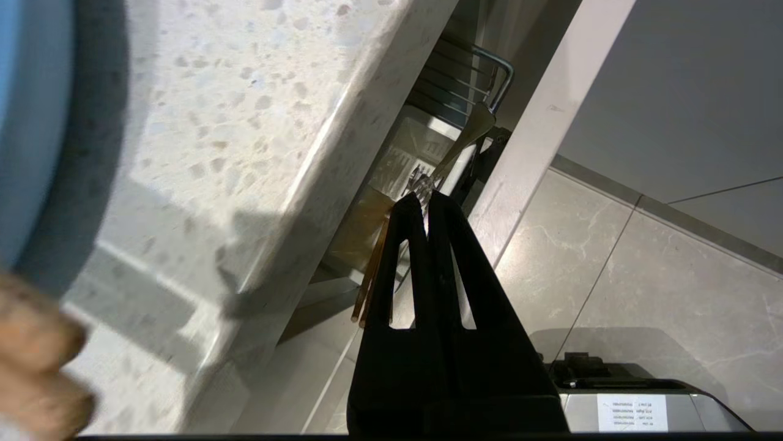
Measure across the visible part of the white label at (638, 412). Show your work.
Real size ≈ 9.9 cm
Edge pixels: (598, 413), (666, 412)
Size in pixels = √((666 − 598)² + (413 − 412)²) = 68 px
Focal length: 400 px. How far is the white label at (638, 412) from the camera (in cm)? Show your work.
Distance from the camera = focal length × real size / size in pixels = 400 × 9.9 / 68 = 58.2 cm
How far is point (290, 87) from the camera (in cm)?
11.6
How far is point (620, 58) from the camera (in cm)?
43.1
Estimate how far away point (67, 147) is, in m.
0.117
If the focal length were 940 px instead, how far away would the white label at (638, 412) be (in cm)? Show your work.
Distance from the camera = focal length × real size / size in pixels = 940 × 9.9 / 68 = 136.9 cm
